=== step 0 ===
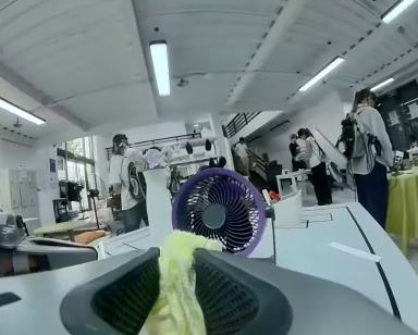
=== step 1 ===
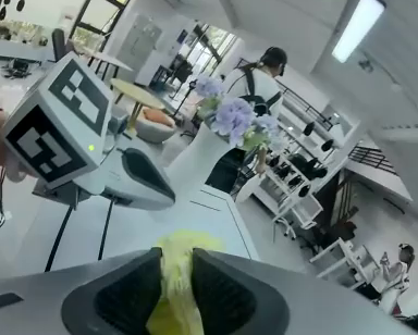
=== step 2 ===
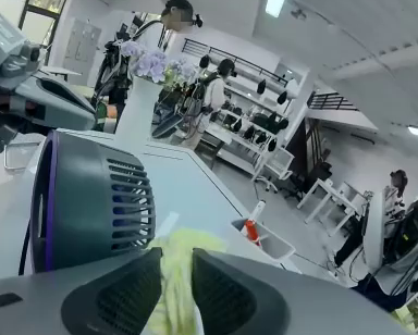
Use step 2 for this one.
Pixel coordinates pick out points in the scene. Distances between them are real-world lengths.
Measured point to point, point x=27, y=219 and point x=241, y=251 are 0.38 m apart.
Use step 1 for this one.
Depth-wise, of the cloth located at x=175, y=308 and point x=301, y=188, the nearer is the cloth located at x=175, y=308.
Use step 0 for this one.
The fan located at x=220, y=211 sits 0.25 m from the camera.
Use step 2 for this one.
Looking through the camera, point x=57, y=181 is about 0.07 m away.
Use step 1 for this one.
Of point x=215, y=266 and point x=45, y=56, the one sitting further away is point x=45, y=56.
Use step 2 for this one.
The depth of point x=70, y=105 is 0.14 m.
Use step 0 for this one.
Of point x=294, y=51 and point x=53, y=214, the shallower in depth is point x=294, y=51.
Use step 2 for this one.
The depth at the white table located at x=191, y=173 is 0.59 m.
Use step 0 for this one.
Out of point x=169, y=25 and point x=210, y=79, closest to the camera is point x=169, y=25.
